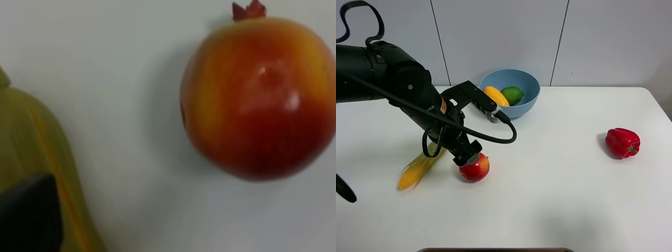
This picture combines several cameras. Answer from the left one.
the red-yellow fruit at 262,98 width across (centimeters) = 7.0
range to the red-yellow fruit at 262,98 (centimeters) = 18.0
